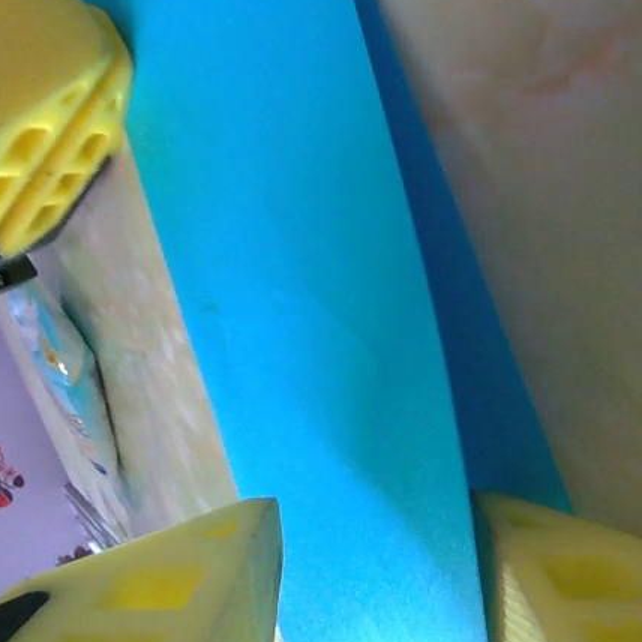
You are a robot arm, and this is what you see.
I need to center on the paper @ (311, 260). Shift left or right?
Left.
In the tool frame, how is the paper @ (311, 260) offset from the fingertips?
1.1cm to the left / 3.3cm up / 3.0cm forward.
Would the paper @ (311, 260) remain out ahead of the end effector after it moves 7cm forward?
No.
